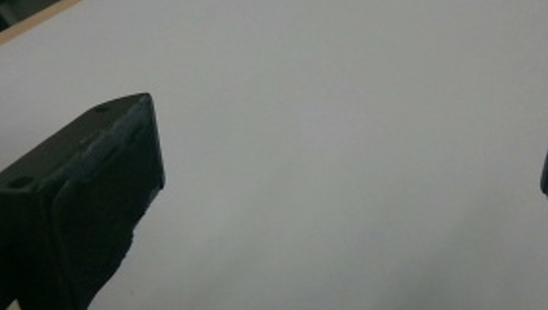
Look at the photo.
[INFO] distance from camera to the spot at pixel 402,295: 5.3 inches.
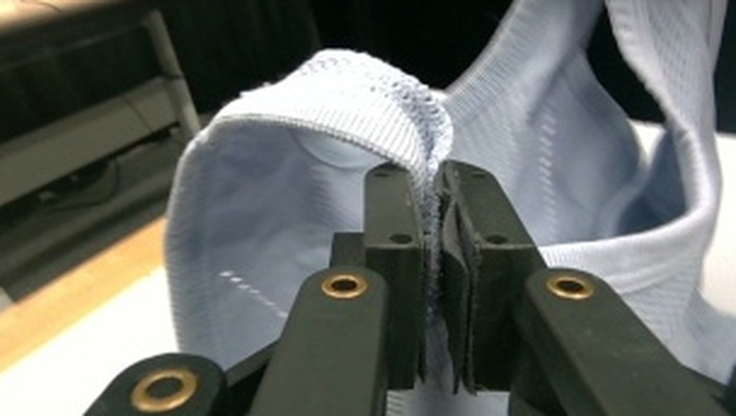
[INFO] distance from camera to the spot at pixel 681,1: 7.2 inches.
